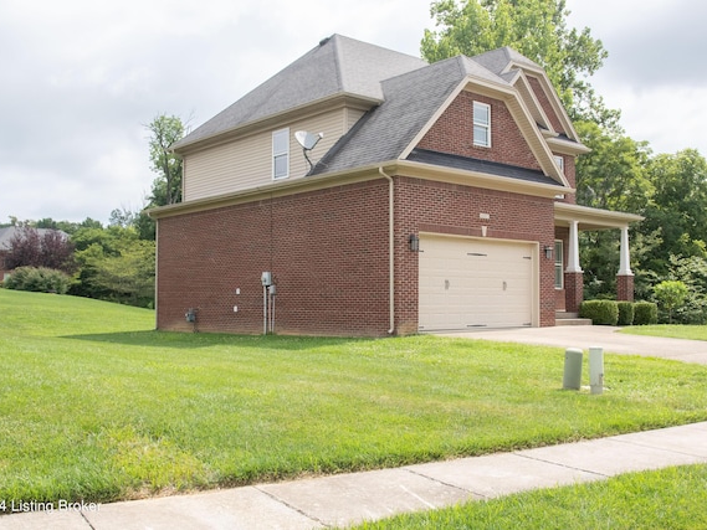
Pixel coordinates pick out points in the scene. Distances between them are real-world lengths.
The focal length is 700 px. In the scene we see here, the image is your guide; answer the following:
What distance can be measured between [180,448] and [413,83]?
615 inches

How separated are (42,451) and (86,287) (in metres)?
54.7

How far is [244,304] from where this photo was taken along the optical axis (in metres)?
19.9

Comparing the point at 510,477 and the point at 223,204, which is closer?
the point at 510,477

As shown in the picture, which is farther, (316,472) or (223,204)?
(223,204)

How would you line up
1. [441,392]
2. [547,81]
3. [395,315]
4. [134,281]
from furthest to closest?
[134,281] → [547,81] → [395,315] → [441,392]

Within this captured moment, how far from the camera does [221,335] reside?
18763 mm

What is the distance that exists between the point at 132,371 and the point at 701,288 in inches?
1026

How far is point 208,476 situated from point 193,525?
82cm

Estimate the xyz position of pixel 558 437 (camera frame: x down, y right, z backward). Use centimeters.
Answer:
(155, 184, -630)

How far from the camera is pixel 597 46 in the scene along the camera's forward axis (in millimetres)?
42384

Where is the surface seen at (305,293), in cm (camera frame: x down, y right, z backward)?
(72, -122, -1770)

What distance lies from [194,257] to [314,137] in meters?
5.48

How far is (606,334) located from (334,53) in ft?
40.1

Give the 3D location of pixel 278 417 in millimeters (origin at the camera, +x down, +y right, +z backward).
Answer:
(1398, -682, -6443)

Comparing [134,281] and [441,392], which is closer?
[441,392]

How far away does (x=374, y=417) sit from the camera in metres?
6.62

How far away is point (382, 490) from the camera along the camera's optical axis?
4674 millimetres

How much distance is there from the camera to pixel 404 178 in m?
15.7

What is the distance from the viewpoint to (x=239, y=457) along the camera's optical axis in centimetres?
513

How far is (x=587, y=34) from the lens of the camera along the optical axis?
1673 inches

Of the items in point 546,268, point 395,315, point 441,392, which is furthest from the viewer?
point 546,268

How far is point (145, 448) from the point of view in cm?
527
